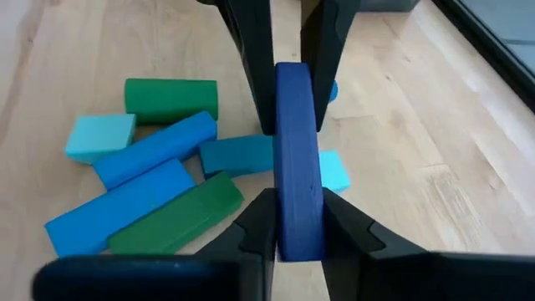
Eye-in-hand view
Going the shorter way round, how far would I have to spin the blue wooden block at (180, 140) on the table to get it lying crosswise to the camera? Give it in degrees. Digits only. 39
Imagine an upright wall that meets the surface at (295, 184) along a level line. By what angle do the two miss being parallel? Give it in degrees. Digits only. 77
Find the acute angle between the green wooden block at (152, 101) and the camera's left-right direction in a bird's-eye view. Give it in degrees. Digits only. 9
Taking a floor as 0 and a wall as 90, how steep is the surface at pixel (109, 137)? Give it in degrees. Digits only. 5
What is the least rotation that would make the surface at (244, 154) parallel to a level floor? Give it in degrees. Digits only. 0
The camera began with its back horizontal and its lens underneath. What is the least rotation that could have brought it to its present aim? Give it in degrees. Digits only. 34
